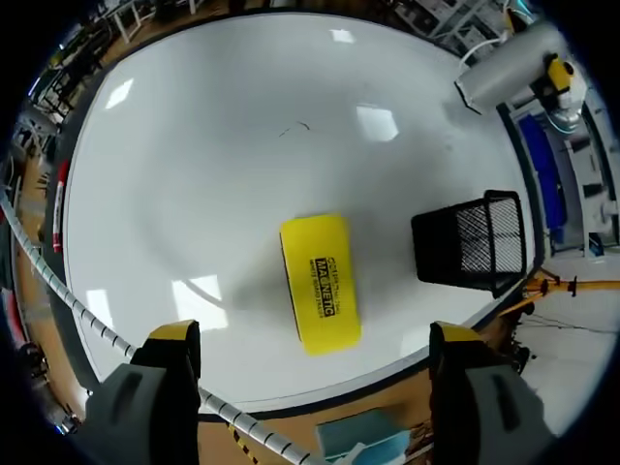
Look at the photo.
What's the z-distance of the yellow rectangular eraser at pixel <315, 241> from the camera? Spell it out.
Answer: Fifteen centimetres
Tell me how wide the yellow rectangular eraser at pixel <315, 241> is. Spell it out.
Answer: Five centimetres
